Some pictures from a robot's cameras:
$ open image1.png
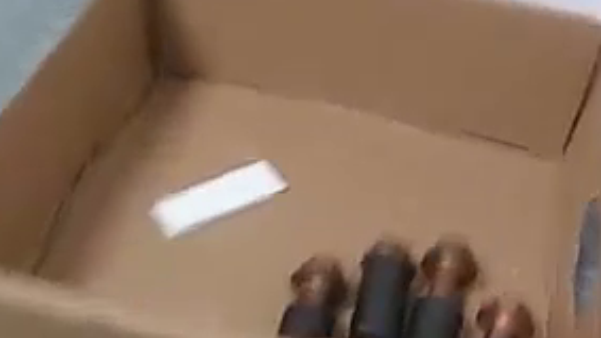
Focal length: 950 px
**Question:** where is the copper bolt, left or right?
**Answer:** right

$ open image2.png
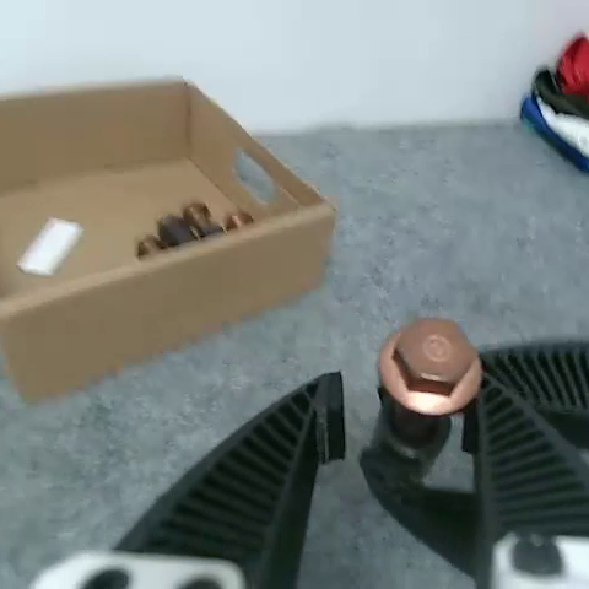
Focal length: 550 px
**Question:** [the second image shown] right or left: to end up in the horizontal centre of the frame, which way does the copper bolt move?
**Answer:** left

